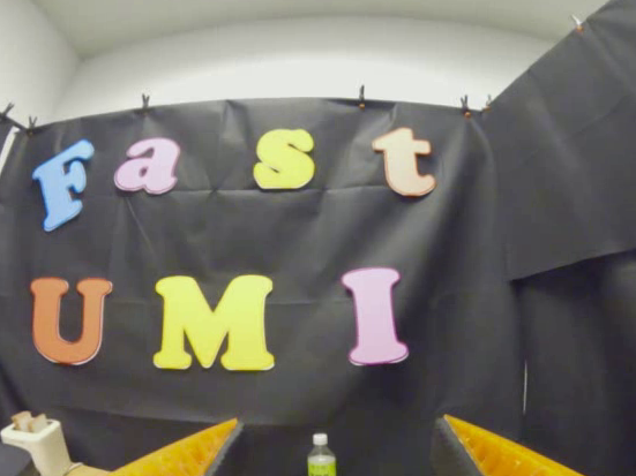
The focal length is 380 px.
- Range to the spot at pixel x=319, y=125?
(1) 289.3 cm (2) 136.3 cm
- 2
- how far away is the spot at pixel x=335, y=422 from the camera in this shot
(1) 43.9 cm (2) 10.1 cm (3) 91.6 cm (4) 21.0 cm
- 3
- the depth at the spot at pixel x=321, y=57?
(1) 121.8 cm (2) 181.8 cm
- 2
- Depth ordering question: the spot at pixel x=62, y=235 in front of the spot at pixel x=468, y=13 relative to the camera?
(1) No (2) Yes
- 2
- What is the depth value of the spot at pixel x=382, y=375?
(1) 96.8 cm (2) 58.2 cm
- 1
